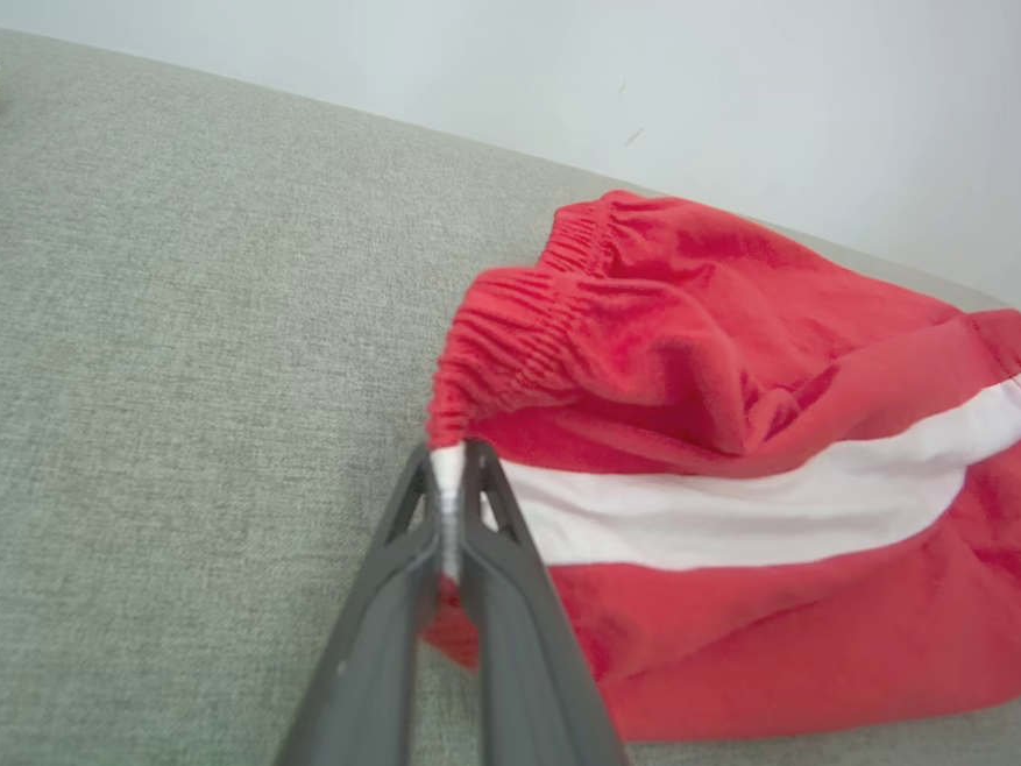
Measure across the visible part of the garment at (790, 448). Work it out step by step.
Actual size ≈ 19.1 cm
Endpoints: (621, 192), (964, 710)
Apparent size = √((964 − 621)² + (710 − 192)²) = 621 px
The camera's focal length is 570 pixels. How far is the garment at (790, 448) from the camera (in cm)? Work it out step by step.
Depth = focal length × actual size / apparent size = 570 × 19.1 / 621 = 17.5 cm
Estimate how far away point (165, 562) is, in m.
0.116
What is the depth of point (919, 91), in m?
0.526
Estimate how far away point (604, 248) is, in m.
0.201
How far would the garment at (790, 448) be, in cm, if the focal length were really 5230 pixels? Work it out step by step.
Depth = focal length × actual size / apparent size = 5230 × 19.1 / 621 = 160.9 cm
